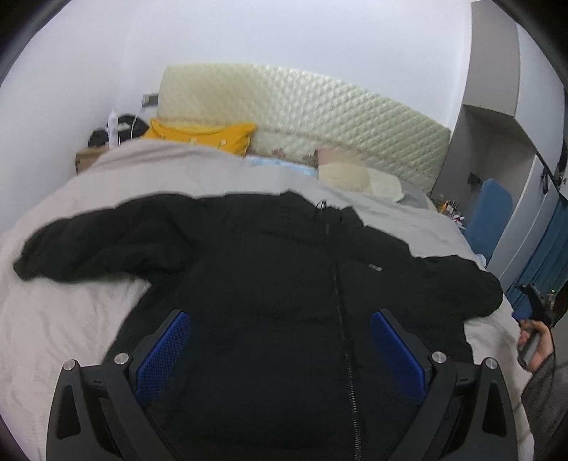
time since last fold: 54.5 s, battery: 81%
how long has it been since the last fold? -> 54.5 s
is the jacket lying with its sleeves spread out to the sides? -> yes, both sleeves are stretched out sideways.
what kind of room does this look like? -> a bedroom
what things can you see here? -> a black jacket, bed, pillows, headboard, nightstand, gripper jaws
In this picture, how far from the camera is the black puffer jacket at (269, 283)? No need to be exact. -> 321 millimetres.
